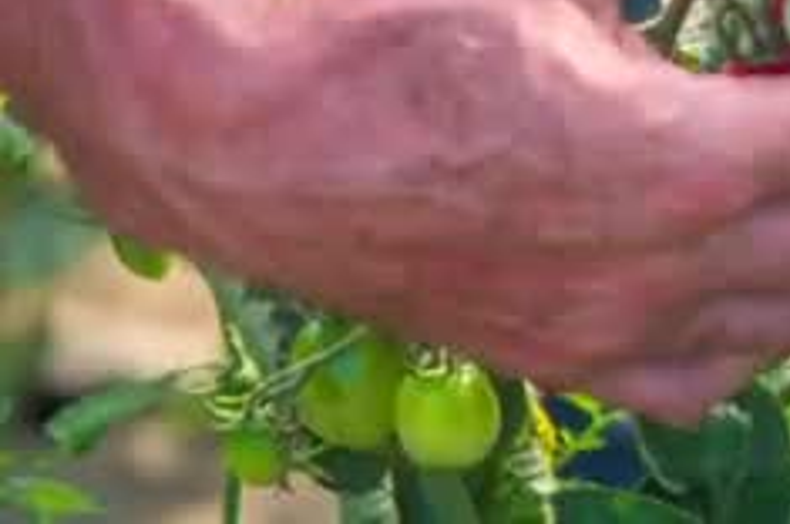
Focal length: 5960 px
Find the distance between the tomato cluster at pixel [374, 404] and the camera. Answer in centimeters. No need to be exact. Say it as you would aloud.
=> one hundred thirty-five centimetres
